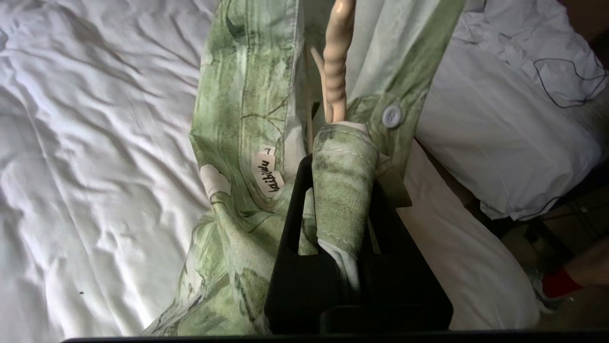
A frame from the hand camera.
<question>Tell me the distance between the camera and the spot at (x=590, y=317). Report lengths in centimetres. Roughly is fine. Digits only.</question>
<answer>119</answer>
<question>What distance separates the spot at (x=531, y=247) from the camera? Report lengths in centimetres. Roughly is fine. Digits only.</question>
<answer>143</answer>
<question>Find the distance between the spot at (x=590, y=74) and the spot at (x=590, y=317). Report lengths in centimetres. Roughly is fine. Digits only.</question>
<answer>91</answer>
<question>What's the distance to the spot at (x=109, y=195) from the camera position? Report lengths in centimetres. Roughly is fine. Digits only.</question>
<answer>36</answer>
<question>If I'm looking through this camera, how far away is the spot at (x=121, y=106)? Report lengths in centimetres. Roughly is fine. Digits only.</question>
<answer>42</answer>
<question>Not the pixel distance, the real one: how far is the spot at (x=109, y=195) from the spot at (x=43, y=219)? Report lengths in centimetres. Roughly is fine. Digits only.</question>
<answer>6</answer>
